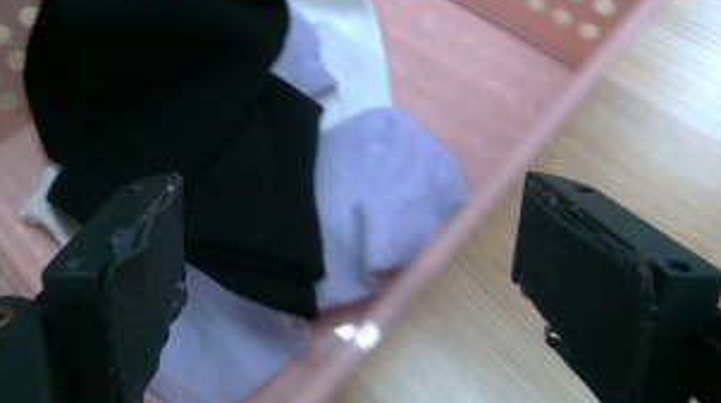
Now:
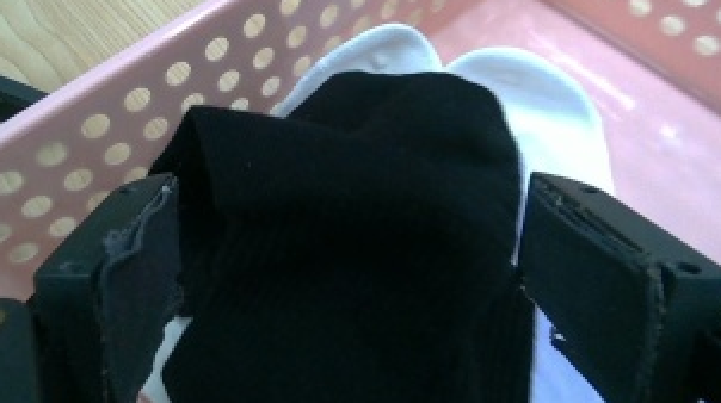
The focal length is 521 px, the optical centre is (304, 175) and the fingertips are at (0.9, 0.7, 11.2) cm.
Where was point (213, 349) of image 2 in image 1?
[82, 167]
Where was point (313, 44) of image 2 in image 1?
out of view
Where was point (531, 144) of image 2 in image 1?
[326, 30]
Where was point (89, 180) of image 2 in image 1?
out of view
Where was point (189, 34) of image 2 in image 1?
out of view
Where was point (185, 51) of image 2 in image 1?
out of view
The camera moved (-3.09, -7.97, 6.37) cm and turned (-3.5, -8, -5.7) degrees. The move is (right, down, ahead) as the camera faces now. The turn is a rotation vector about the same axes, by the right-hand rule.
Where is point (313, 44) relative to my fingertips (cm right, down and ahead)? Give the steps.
In image 1: out of view, so can't triangulate
Estimated depth ≈ 19.7 cm
Right of the camera = (x - centre x) × depth / focal length = (313 - 304) × 19.7 / 521 = 0.3 cm
Down from the camera = (y - centre y) × depth / focal length = (44 - 175) × 19.7 / 521 = -5.0 cm
From the fingertips = (right, down, depth) - fingertips = (0.3, -5.0, 19.7) - (0.9, 0.7, 11.2) = (-0.6, -5.7, 8.5) cm
Is that point where the fingertips would close? no
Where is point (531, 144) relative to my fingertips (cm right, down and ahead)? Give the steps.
In image 1: (326, 30)
Lens distortion: small
With the camera's turn undone = (326, 30) rotated by (3.5, 8, 5.7) degrees = (417, -1)
Disparity in y = -1 - 144 = -145 px
Pixels from centre = -1 - 175 = -176 px
Depth = (focal length × move down - pixels from centre × move ahead) / disparity = (521 × (-7.97) - (-176) × 6.37) / (-145) = (-4152.37 - (-1121.12)) / (-145) = -3031.25 / (-145) = 20.9 cm
Right of the camera = (x - centre x) × depth / focal length = (531 - 304) × 20.9 / 521 = 9.1 cm
Down from the camera = (y - centre y) × depth / focal length = (144 - 175) × 20.9 / 521 = -1.2 cm
From the fingertips = (right, down, depth) - fingertips = (9.1, -1.2, 20.9) - (0.9, 0.7, 11.2) = (8.2, -1.9, 9.7) cm
Is that point where the fingertips would close? no
